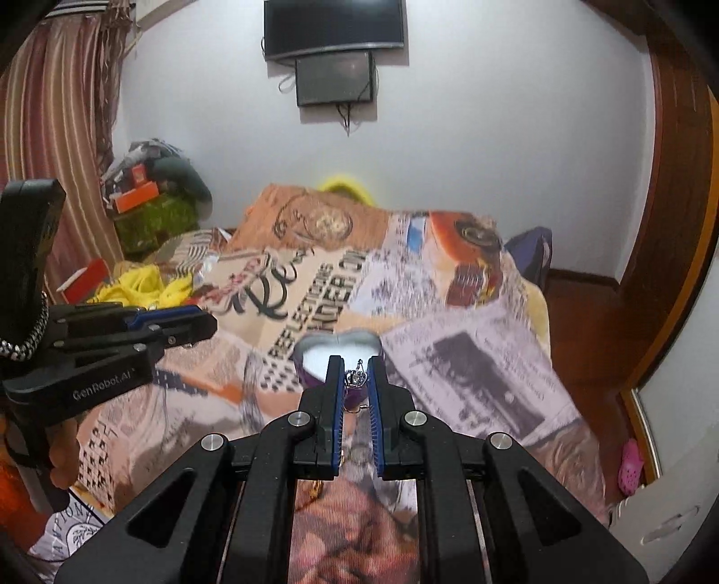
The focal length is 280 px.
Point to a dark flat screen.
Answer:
(334, 26)

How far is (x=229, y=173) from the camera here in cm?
149.9

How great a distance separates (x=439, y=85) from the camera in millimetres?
1044

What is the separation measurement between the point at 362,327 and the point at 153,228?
155.3 centimetres

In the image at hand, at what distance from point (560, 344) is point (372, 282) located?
1.24 meters

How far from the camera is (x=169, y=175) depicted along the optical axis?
4.217ft

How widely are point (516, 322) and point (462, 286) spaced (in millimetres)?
121

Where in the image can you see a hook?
[357, 380]

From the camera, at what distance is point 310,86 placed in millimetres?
1092

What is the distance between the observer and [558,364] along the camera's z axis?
1.01m

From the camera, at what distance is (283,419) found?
7.8 centimetres

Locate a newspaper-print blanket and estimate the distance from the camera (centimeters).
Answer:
(472, 359), 31.1 centimeters

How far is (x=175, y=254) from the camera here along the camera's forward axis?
1.04 meters

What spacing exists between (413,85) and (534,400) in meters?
1.45

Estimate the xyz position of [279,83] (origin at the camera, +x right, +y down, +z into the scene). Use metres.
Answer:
(-0.387, -1.166, 1.148)

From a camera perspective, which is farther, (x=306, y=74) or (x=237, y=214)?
(x=237, y=214)

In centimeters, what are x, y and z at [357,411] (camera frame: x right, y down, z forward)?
(0.7, 11.4, 26.2)

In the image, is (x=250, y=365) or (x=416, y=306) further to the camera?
(x=416, y=306)

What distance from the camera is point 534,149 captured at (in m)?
1.11
